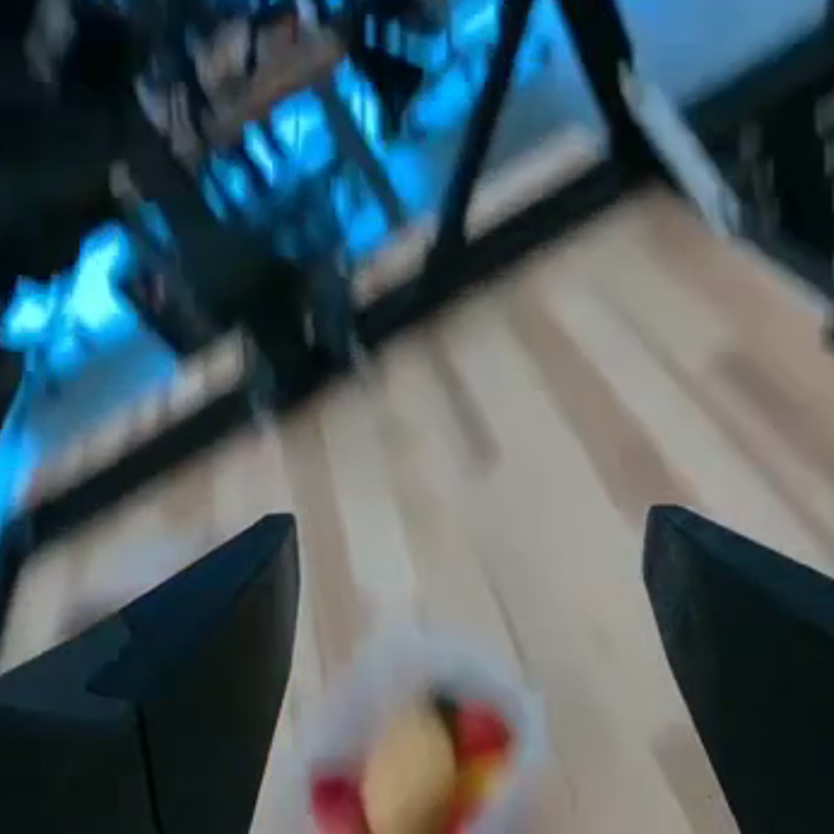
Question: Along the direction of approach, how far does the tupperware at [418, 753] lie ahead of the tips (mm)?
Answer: 194

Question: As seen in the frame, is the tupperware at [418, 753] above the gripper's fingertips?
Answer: no

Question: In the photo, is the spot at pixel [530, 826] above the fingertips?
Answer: no

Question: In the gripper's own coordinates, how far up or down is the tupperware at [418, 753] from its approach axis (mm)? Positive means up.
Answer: -224

